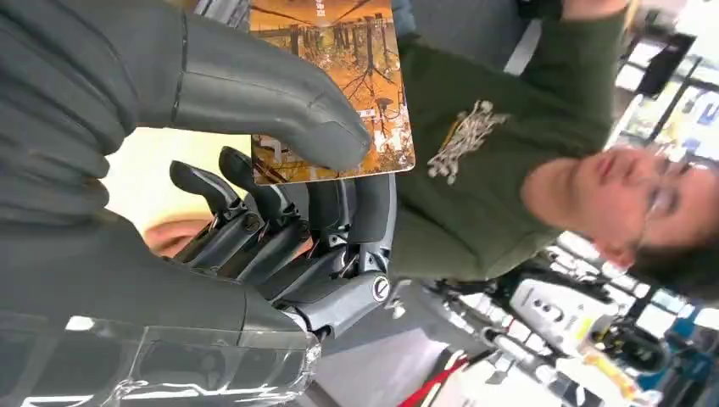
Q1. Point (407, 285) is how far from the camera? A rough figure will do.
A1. 11 feet.

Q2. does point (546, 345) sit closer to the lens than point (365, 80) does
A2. No.

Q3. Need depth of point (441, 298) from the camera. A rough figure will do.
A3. 7 feet.

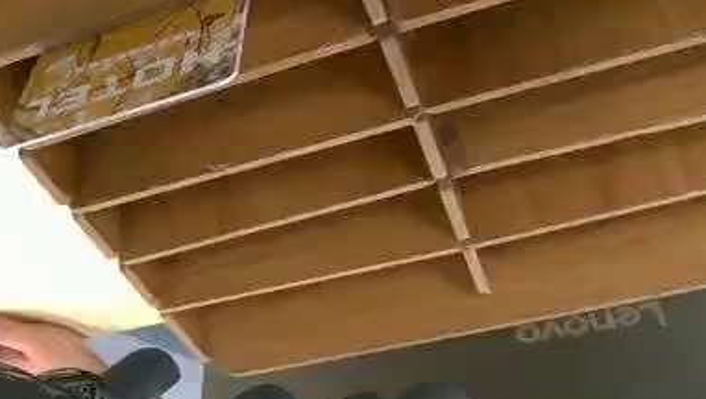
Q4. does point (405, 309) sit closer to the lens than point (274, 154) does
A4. No.

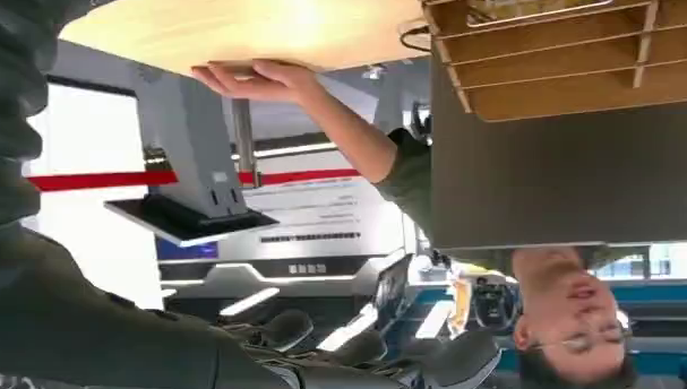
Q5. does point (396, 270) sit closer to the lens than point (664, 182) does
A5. No.

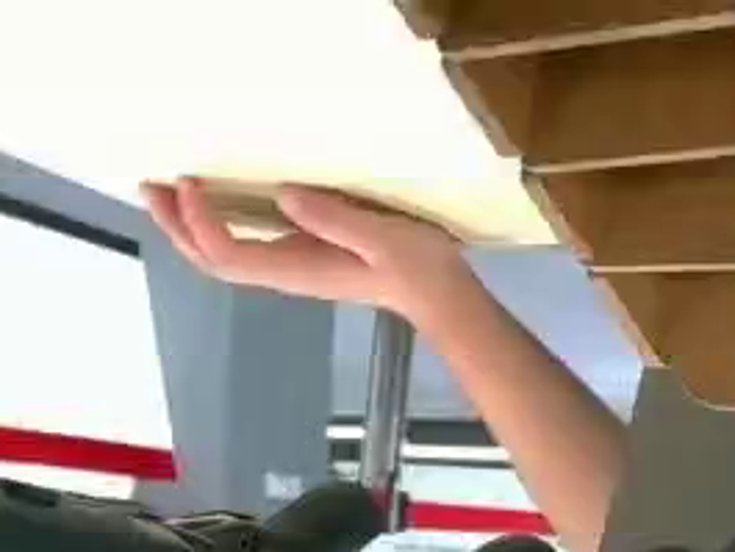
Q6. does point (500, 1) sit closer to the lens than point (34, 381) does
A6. Yes.

